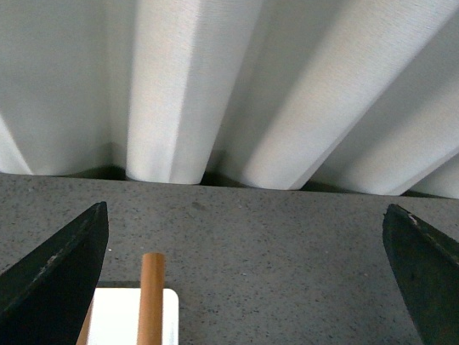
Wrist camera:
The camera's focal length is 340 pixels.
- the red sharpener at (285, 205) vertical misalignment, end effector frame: Not in this picture
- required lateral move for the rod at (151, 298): Left
